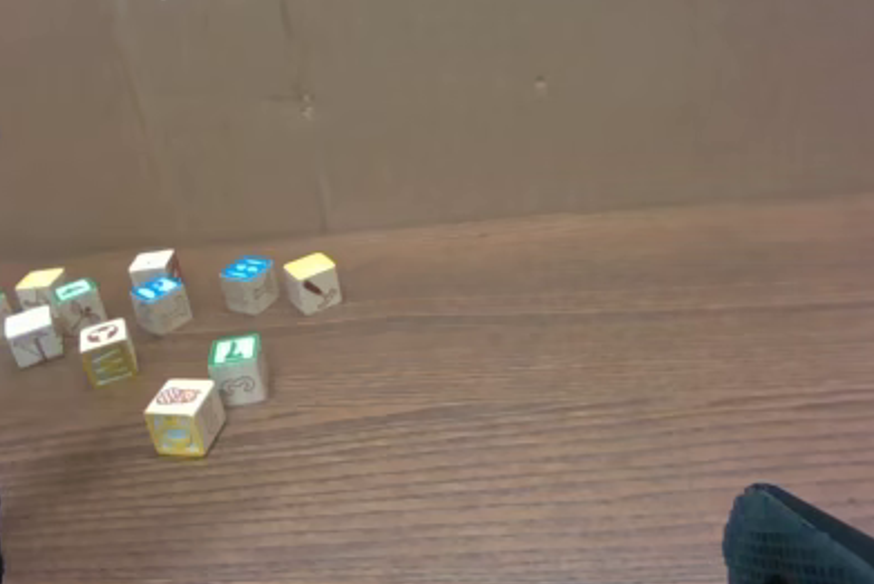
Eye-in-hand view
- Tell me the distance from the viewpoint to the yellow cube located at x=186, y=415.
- 38.9 centimetres.
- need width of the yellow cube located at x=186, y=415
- 4.3 centimetres.
